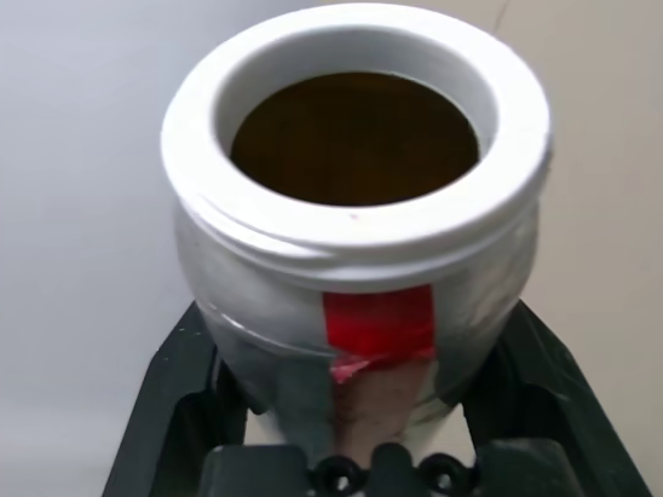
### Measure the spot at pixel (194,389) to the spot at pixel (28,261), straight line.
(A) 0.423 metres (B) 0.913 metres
A

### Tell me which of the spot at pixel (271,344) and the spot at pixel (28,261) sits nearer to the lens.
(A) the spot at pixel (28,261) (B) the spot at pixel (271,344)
B

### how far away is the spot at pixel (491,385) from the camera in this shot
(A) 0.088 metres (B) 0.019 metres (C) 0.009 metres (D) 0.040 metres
A

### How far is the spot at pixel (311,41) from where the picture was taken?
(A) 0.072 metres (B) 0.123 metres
A

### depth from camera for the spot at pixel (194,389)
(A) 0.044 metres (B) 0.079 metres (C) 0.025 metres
B

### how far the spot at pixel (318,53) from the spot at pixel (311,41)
0.002 metres.

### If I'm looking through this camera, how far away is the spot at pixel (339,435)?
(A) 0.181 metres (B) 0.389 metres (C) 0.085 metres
C

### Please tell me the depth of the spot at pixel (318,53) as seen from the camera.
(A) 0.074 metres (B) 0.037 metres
A

